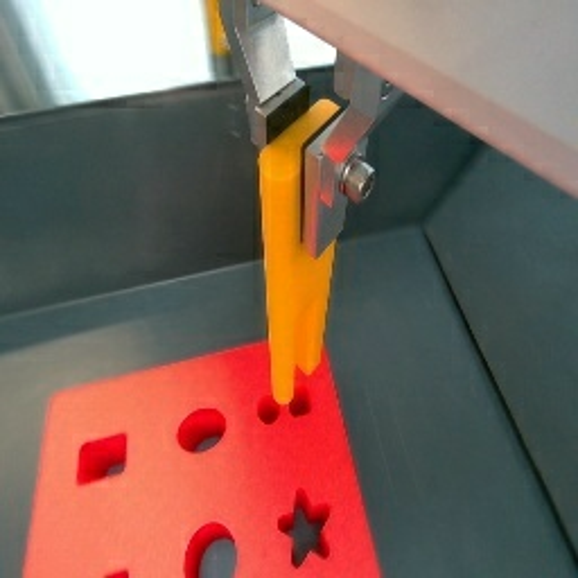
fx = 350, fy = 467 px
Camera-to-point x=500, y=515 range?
28.7 cm.
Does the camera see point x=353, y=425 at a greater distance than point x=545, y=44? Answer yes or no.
Yes.
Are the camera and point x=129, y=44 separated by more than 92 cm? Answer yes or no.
No.
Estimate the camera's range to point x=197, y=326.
37.1 cm.
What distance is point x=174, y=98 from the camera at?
31.2 cm.
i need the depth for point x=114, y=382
29.0 cm.
